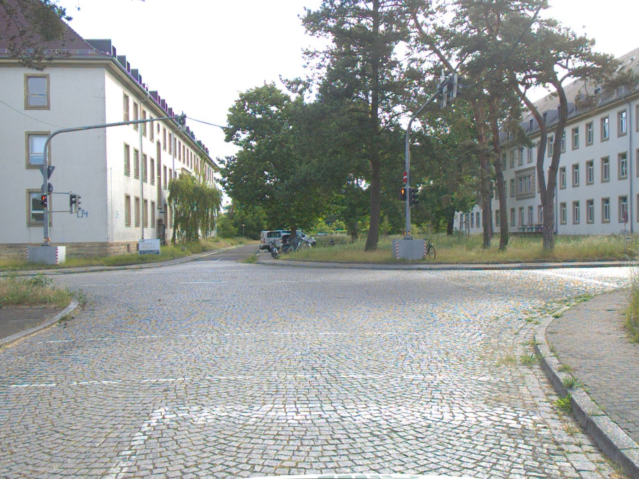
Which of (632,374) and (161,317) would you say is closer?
(632,374)

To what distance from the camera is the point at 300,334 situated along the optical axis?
9.78 metres

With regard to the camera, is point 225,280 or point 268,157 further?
point 268,157

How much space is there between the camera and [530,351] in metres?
8.40

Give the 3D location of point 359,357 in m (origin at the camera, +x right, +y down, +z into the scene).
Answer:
(0.49, 1.38, 7.90)

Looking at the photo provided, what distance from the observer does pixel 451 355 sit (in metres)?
8.10

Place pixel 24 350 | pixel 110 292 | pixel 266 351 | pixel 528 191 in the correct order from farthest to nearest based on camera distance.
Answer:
pixel 528 191
pixel 110 292
pixel 24 350
pixel 266 351

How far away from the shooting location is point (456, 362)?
769 centimetres

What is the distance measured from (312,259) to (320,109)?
774 centimetres

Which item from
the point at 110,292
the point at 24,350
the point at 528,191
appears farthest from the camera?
the point at 528,191

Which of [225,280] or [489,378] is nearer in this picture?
[489,378]

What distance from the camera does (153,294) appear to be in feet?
55.9

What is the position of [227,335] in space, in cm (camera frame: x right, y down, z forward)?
(-139, 137, 975)

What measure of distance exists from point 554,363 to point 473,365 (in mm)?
903

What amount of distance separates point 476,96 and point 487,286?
12870 mm

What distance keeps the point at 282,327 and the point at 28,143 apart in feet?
118

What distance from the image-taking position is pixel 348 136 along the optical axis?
34406 millimetres

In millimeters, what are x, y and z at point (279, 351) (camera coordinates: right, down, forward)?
(-512, 1386, 8358)

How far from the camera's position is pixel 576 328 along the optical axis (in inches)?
387

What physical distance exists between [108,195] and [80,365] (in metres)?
35.2

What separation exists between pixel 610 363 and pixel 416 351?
2360 millimetres

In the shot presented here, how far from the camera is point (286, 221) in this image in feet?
166

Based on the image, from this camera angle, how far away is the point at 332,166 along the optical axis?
34289mm
